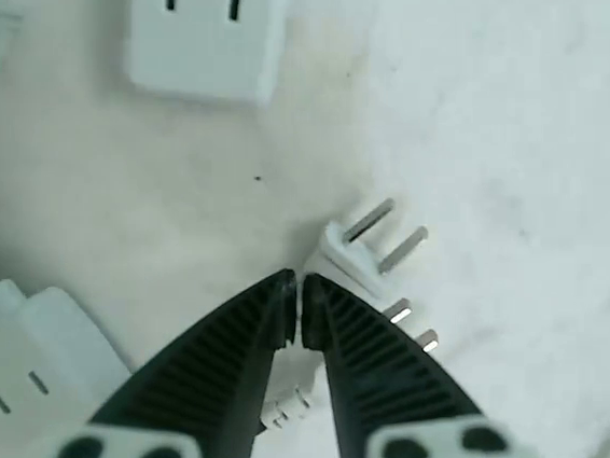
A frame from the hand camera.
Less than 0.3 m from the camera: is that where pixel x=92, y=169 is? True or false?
True
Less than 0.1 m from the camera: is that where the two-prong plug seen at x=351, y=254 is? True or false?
False
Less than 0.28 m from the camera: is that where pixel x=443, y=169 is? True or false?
True
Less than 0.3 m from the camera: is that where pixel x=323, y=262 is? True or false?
True
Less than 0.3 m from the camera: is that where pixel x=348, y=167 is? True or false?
True
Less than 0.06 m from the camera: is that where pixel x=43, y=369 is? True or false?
False
